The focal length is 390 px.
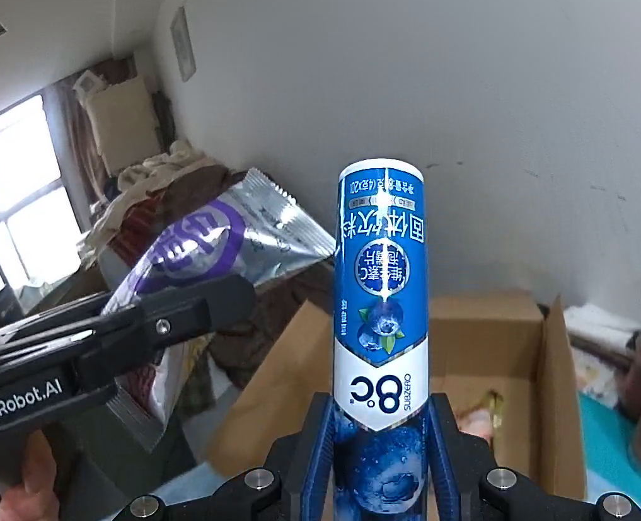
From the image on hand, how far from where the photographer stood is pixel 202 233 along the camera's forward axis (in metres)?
0.164

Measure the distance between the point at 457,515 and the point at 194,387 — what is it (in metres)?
0.793

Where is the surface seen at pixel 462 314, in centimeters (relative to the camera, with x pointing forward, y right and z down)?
(36.9, 14.2, 5.3)

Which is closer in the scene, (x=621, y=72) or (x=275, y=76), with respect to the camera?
(x=621, y=72)

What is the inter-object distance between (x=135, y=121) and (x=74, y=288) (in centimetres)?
204.4

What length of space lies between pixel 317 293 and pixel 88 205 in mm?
2926

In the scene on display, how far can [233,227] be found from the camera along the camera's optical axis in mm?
169

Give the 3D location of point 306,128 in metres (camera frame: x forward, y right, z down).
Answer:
(0.970, -0.045, -0.341)

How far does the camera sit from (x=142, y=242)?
76.9 centimetres

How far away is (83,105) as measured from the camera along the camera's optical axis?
2.468 metres

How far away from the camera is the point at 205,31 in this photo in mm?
1385

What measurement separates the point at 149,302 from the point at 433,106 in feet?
1.884

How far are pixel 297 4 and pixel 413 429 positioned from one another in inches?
37.33

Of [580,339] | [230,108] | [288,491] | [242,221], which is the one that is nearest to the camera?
[288,491]

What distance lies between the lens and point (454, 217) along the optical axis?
2.075 feet

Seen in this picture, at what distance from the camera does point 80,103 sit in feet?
8.186

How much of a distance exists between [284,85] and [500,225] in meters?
0.714

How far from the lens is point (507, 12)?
38.4 centimetres

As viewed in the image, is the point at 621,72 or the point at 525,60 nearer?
the point at 621,72

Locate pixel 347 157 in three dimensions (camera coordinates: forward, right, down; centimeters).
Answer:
(85.5, 5.6, -23.2)

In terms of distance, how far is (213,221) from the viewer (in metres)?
0.168

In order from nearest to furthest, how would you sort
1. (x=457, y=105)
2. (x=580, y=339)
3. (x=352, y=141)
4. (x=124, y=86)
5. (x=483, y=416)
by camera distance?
(x=483, y=416)
(x=580, y=339)
(x=457, y=105)
(x=352, y=141)
(x=124, y=86)

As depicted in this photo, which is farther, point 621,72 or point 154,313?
point 621,72
